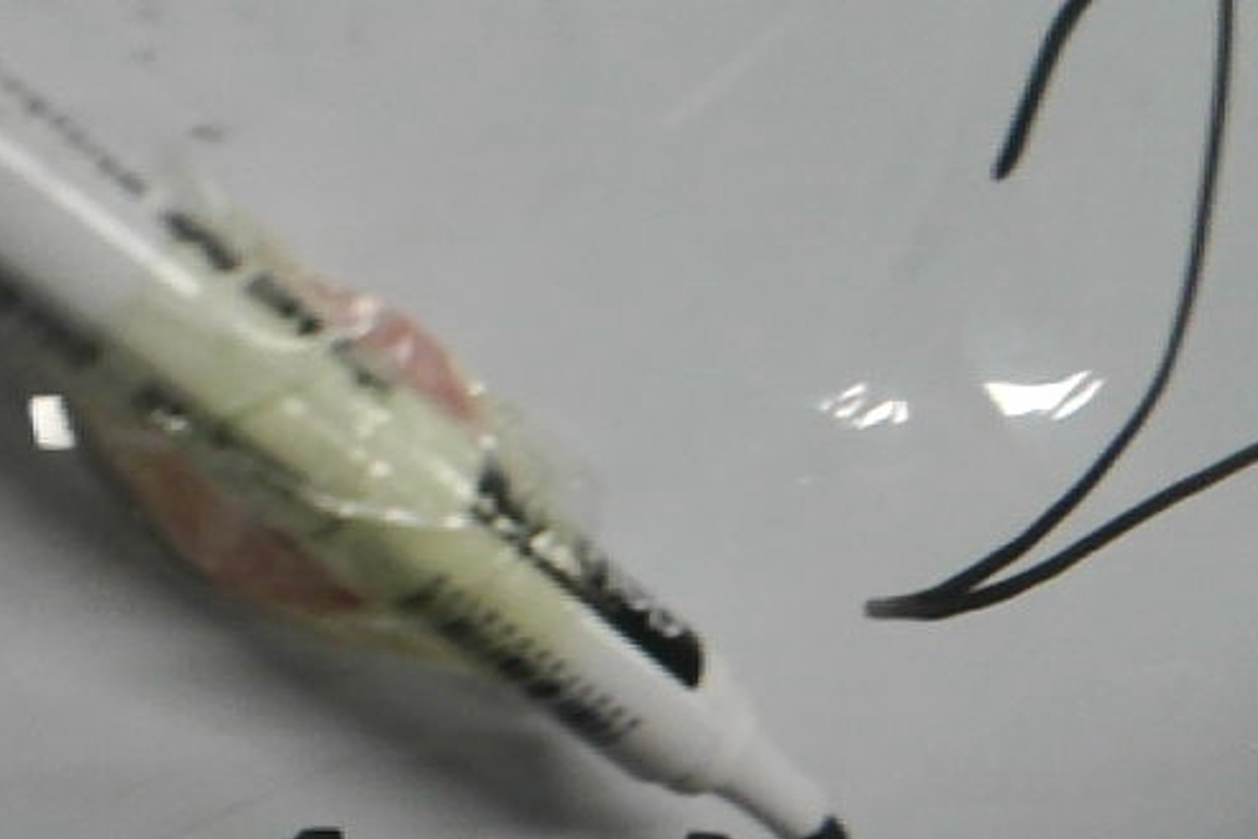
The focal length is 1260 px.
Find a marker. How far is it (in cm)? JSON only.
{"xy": [259, 402], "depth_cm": 9.0}
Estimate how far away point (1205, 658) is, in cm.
16.3
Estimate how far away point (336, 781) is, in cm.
11.7
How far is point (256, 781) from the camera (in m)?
0.114
